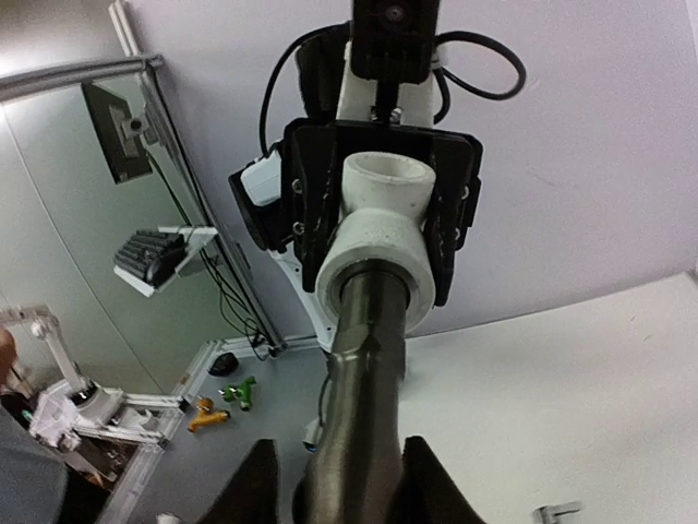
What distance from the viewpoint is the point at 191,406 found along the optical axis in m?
0.83

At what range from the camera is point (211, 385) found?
2.905ft

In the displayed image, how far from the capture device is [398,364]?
0.290 feet

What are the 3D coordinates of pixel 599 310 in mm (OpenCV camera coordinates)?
(532, 98, 646)

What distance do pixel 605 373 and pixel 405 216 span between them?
2.031 feet

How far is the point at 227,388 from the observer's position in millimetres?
806

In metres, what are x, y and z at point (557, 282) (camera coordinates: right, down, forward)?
(0.455, 0.040, 0.700)

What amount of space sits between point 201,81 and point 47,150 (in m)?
1.16

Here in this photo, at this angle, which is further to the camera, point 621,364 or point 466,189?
point 621,364

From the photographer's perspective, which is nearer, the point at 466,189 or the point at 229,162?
the point at 466,189

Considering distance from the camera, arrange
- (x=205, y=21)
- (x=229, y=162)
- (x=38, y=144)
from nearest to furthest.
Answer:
(x=205, y=21)
(x=229, y=162)
(x=38, y=144)

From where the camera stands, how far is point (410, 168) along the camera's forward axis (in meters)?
0.14

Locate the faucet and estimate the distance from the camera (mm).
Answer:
(365, 394), 78 mm

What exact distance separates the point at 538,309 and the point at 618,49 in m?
0.56

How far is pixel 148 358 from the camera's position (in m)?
1.72

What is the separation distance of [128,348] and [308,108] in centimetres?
189.6

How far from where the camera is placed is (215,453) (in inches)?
26.60

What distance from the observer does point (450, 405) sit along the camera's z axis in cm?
61.0

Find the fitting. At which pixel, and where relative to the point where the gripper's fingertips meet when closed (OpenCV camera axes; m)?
(382, 234), offset (0.010, -0.060, 0.022)
